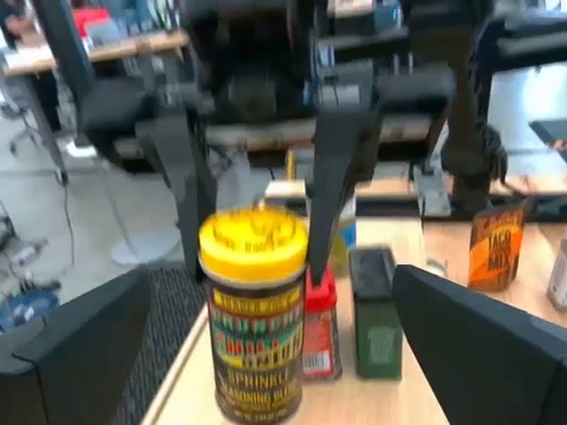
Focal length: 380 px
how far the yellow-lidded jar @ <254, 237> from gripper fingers Estimated at 6.1 centimetres.
